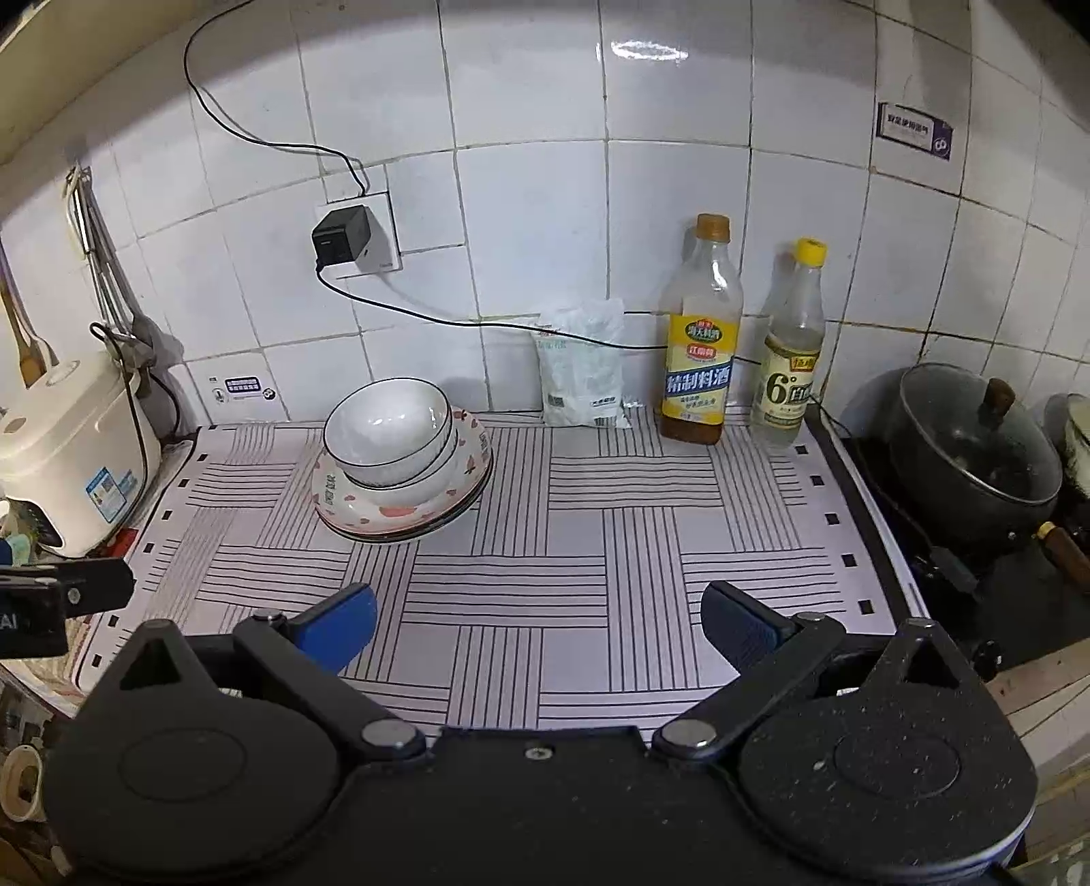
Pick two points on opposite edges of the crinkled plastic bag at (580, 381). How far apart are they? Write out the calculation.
Real size ≈ 13.2 cm
Endpoints: (577, 307), (583, 425)
Size in pixels = sqrt((583 - 577)^2 + (425 - 307)^2) = 118 px
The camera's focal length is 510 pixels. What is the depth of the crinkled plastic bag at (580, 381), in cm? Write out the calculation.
Depth = focal length * real size / size in pixels = 510 * 13.2 / 118 = 57.1 cm
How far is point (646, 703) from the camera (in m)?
0.35
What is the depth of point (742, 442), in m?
0.56
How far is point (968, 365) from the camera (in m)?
0.54
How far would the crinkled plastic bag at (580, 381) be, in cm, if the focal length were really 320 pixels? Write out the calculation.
Depth = focal length * real size / size in pixels = 320 * 13.2 / 118 = 35.8 cm
